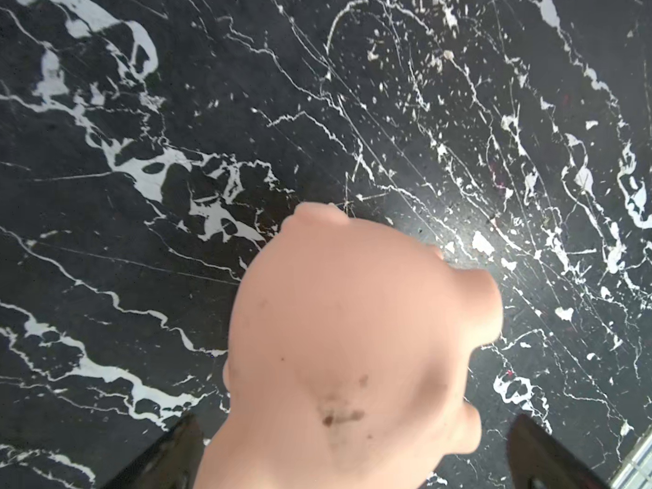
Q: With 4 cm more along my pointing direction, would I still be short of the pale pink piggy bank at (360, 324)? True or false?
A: False.
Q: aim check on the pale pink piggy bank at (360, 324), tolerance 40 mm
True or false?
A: True.
